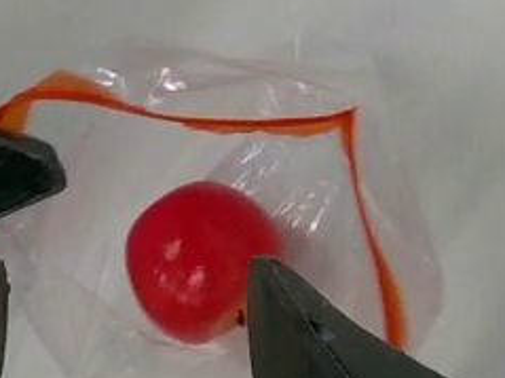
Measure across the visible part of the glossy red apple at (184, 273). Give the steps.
True size ≈ 7.7 cm
Opposite edges: (155, 321), (237, 190)
Size in the image = √((237 − 155)² + (321 − 190)²) = 155 px
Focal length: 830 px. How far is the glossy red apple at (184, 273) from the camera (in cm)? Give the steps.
Depth = focal length × true size ÷ size in the image = 830 × 7.7 ÷ 155 = 41.2 cm
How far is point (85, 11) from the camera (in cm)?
56.9
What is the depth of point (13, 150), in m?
0.24
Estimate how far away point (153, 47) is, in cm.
53.0
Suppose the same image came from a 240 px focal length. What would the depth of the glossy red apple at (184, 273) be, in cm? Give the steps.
Depth = focal length × true size ÷ size in the image = 240 × 7.7 ÷ 155 = 11.9 cm
